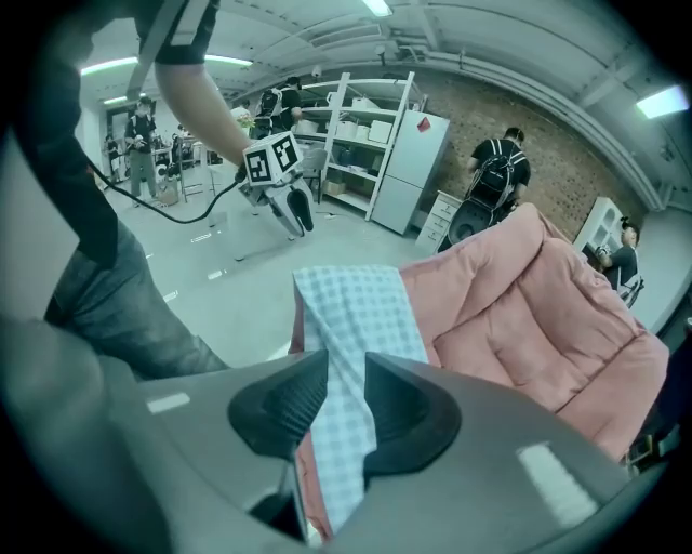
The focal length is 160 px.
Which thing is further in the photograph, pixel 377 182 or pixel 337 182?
pixel 337 182

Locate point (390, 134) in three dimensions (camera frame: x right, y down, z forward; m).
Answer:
(0.508, -1.658, 1.605)

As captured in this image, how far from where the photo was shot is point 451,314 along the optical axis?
36.7 centimetres

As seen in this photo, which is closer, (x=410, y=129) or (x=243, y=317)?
(x=243, y=317)

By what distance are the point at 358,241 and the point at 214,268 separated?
1363 millimetres

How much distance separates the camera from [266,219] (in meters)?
1.647

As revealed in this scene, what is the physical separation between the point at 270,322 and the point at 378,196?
1.988 m

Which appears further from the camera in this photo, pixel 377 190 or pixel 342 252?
pixel 377 190

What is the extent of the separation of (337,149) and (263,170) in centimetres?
257.7

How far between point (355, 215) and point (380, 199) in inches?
17.42

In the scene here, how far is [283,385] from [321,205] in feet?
8.440

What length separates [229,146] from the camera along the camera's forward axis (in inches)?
8.41

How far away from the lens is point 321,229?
5.796 ft

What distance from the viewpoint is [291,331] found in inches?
31.58

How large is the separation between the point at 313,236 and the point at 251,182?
4.562 ft

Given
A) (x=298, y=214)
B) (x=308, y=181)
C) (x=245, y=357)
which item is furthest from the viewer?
(x=308, y=181)

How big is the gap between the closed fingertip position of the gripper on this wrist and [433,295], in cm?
30.1

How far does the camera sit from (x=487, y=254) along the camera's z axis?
326 mm

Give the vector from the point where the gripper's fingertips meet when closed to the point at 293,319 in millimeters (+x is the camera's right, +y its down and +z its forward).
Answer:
(-300, 216, 752)

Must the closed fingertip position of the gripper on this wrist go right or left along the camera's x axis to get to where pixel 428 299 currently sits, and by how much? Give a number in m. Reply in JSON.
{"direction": "right", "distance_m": 0.182}

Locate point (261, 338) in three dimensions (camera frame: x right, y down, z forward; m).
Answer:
(-0.439, 0.335, 0.726)

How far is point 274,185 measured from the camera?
0.257m

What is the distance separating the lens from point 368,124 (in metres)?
1.834

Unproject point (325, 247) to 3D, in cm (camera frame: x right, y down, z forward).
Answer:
(-21.7, -22.8, 152.0)

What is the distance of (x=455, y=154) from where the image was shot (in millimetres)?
1724

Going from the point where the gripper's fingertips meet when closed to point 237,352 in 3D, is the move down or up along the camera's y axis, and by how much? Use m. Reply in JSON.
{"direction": "down", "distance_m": 0.328}

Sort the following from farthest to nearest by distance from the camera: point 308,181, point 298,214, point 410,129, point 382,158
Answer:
point 308,181, point 382,158, point 410,129, point 298,214
